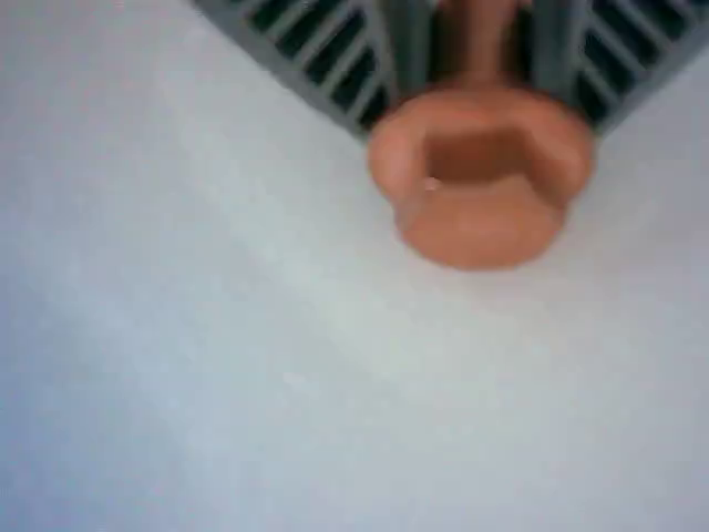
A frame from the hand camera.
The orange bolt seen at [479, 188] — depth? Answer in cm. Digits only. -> 7.2
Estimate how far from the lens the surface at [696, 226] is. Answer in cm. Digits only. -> 12.0
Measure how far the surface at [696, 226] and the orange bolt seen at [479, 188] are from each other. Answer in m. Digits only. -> 0.081
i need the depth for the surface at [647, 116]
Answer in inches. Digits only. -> 4.3
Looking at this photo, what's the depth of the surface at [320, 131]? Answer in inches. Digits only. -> 4.5
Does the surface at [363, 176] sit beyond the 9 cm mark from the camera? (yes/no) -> yes
